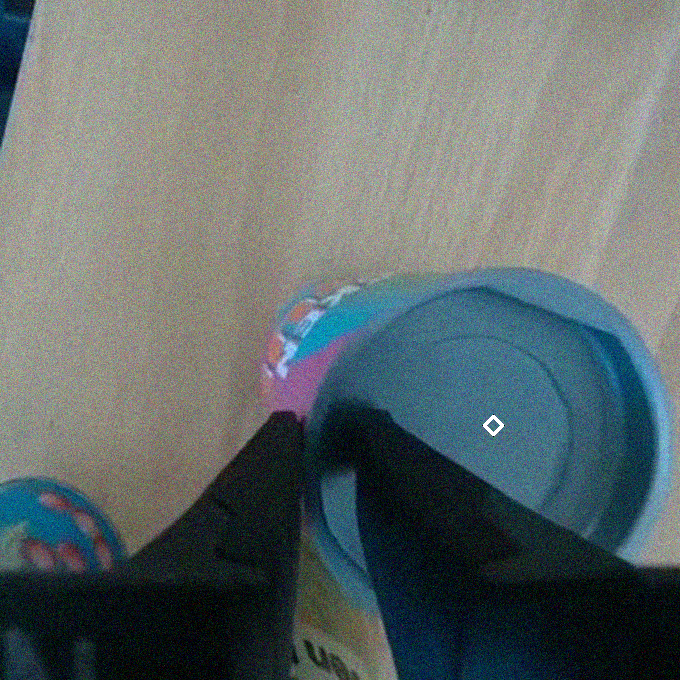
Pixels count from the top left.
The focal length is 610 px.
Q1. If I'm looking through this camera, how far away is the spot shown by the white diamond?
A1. 115 millimeters.

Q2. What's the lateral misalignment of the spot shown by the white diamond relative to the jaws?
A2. Right 33 millimeters.

